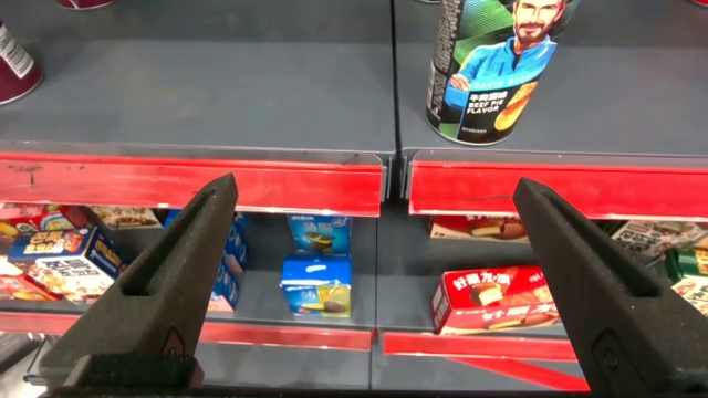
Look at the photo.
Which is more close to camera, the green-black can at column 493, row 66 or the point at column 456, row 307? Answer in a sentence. Comparing how far the green-black can at column 493, row 66 and the point at column 456, row 307 are from the camera, the nearer is the green-black can at column 493, row 66.
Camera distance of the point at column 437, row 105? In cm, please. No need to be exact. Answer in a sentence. From the lens, the point at column 437, row 105 is about 27 centimeters away.
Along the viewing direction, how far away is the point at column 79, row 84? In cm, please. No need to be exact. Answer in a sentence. From the viewpoint of this photo, the point at column 79, row 84 is 31 centimeters away.
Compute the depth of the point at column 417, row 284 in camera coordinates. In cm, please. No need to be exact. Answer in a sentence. Seen from the camera, the point at column 417, row 284 lies at a depth of 63 centimeters.
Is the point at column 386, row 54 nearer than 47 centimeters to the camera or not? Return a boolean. True
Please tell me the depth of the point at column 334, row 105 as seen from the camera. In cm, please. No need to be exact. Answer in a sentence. Along the camera's viewing axis, the point at column 334, row 105 is 30 centimeters out.
